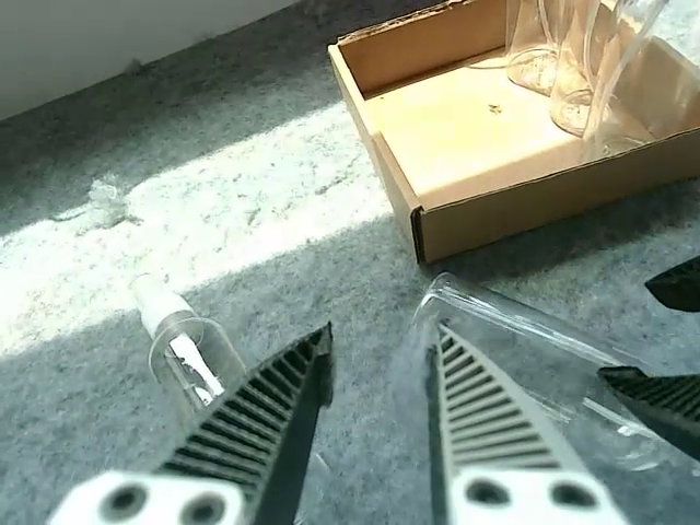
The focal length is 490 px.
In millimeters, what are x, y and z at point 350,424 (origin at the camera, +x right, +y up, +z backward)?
(0, -69, -208)

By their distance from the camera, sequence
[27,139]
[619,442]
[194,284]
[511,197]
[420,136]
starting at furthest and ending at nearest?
[27,139]
[420,136]
[194,284]
[511,197]
[619,442]

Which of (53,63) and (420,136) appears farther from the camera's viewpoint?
(53,63)

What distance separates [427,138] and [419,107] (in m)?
0.03

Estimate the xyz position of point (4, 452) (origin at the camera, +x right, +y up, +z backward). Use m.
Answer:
(-0.164, -0.091, -0.233)

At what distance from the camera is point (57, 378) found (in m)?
0.25

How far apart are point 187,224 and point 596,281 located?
8.81 inches

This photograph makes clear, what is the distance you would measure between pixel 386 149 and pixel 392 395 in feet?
0.38

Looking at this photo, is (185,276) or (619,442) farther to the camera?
(185,276)

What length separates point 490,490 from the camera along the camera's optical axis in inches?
2.99

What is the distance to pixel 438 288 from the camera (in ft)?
0.78

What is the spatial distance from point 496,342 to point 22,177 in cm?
34.7

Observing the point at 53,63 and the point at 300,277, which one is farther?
the point at 53,63

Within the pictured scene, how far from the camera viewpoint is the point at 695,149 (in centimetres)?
22.5

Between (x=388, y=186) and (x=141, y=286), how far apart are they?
13.4cm

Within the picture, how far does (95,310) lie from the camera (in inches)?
10.75

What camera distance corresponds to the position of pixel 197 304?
0.857 feet

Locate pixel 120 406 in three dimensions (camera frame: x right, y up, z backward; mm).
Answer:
(-108, -69, -235)

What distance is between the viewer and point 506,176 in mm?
269

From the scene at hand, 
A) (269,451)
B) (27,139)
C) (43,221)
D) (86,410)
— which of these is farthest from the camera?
(27,139)

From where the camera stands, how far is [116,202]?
30.9 centimetres

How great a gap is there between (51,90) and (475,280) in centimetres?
38.3

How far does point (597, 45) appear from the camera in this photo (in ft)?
0.93
